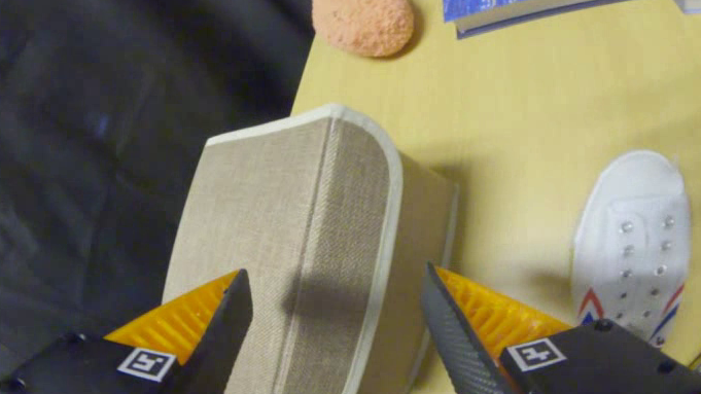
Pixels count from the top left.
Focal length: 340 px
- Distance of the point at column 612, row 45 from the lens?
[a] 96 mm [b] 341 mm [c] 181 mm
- [c] 181 mm
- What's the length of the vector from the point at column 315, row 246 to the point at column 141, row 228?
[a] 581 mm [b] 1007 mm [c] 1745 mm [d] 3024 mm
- [a] 581 mm
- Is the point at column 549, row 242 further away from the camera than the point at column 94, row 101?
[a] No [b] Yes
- [a] No
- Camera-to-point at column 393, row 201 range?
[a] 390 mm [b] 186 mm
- [b] 186 mm
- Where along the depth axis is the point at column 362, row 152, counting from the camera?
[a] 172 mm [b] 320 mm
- [a] 172 mm
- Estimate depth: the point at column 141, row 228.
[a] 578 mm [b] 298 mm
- [a] 578 mm
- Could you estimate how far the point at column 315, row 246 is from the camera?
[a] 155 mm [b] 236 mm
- [a] 155 mm
